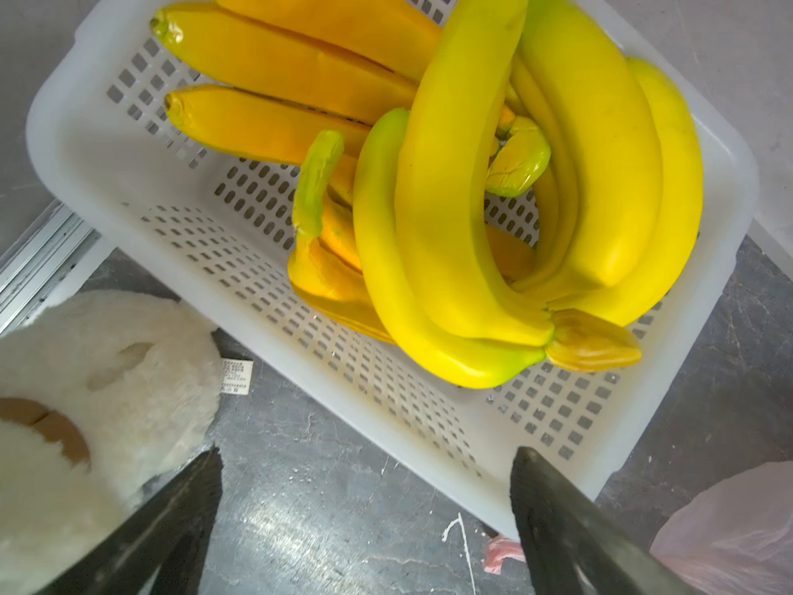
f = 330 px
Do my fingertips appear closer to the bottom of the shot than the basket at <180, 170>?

Yes.

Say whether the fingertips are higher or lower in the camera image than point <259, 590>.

In the camera image, the fingertips appear higher than point <259, 590>.

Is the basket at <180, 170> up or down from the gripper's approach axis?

Shift up.

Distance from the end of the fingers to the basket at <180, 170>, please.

I'd put it at 213 millimetres.

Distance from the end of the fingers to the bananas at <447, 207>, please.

I'd put it at 107 millimetres.

